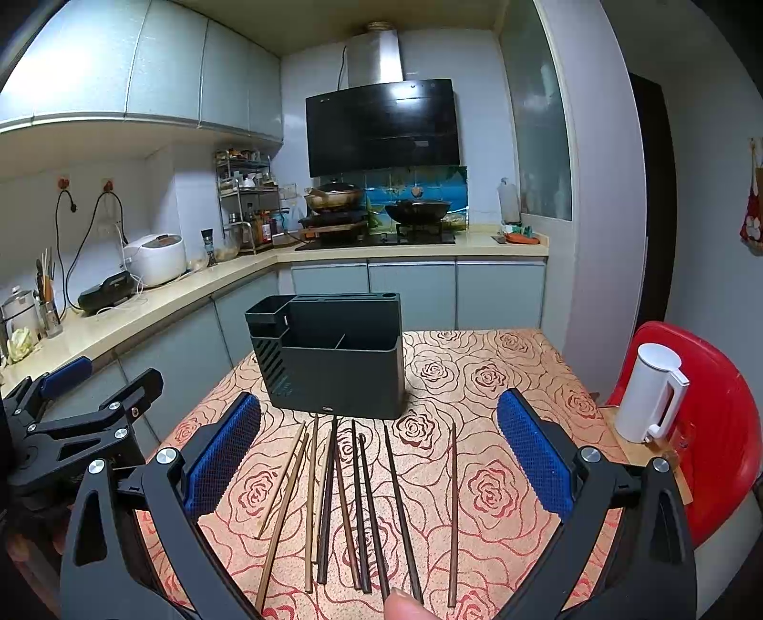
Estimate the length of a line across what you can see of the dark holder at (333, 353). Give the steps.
Physical span ~ 17.4 cm
Edge pixels: (323, 294), (326, 414)
Span in the image = sqrt((326 - 323)**2 + (414 - 294)**2) = 120 px
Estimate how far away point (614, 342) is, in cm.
81.9
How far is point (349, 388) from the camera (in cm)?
38.5
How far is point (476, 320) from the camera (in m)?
1.204
